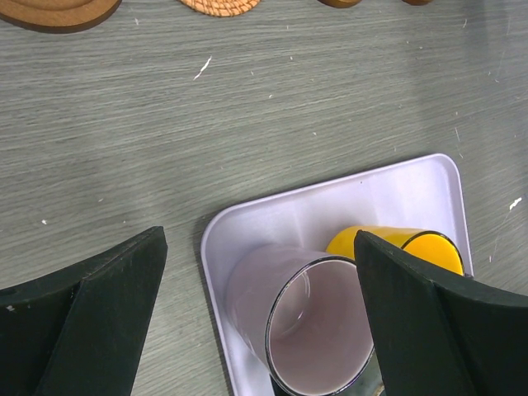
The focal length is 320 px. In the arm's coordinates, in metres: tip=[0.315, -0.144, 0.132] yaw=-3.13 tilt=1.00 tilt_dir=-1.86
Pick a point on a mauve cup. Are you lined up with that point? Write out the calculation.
Mauve cup: at (295, 305)
Spot straight below the gripper: (198, 227)
Offset right in the picture ≈ 0.083 m
Offset up in the picture ≈ -0.068 m
Picture right, in the arm's axes = (cos(yaw), sin(yaw)) = (cos(-3.13), sin(-3.13)) = (-1.000, -0.012)
Picture up, in the arm's axes = (-sin(yaw), cos(yaw)) = (0.012, -1.000)
Move = offset right × picture right + offset up × picture up = 0.083 × (-1.000, -0.012) + (-0.068) × (0.012, -1.000) = (-0.084, 0.067) m
New position = tip + move = (0.315, -0.144) + (-0.084, 0.067) = (0.231, -0.077) m
Distance to move = √((-0.084)² + 0.067²) = 0.107 m
Lined up (within 0.02 m)? 0.107 ≥ 0.02, so no
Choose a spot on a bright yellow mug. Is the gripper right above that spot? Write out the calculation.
Bright yellow mug: at (431, 247)
Spot straight below the gripper: (198, 227)
Offset right in the picture ≈ 0.166 m
Offset up in the picture ≈ -0.014 m
Picture right, in the arm's axes = (cos(yaw), sin(yaw)) = (cos(-3.13), sin(-3.13)) = (-1.000, -0.012)
Picture up, in the arm's axes = (-sin(yaw), cos(yaw)) = (0.012, -1.000)
Move = offset right × picture right + offset up × picture up = 0.166 × (-1.000, -0.012) + (-0.014) × (0.012, -1.000) = (-0.166, 0.012) m
New position = tip + move = (0.315, -0.144) + (-0.166, 0.012) = (0.149, -0.132) m
Distance to move = √((-0.166)² + 0.012²) = 0.166 m
Lined up (within 0.02 m)? 0.166 ≥ 0.02, so no
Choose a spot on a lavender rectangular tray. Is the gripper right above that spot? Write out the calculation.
Lavender rectangular tray: at (415, 193)
Spot straight below the gripper: (198, 227)
Offset right in the picture ≈ 0.237 m
Offset up in the picture ≈ 0.036 m
Picture right, in the arm's axes = (cos(yaw), sin(yaw)) = (cos(-3.13), sin(-3.13)) = (-1.000, -0.012)
Picture up, in the arm's axes = (-sin(yaw), cos(yaw)) = (0.012, -1.000)
Move = offset right × picture right + offset up × picture up = 0.237 × (-1.000, -0.012) + 0.036 × (0.012, -1.000) = (-0.237, -0.039) m
New position = tip + move = (0.315, -0.144) + (-0.237, -0.039) = (0.078, -0.183) m
Distance to move = √((-0.237)² + (-0.039)²) = 0.240 m
Lined up (within 0.02 m)? 0.240 ≥ 0.02, so no
